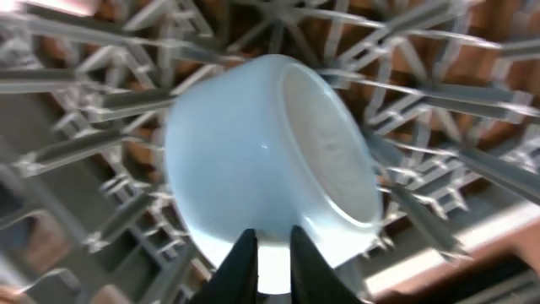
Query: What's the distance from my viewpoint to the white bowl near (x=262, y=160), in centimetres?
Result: 9.6 cm.
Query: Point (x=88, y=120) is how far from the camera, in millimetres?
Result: 219 mm.
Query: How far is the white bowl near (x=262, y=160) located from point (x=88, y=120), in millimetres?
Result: 190 mm.
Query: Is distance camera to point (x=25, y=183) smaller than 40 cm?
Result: Yes.
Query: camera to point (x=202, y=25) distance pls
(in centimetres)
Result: 18.7 cm.
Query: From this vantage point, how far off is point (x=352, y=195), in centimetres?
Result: 12.7 cm.
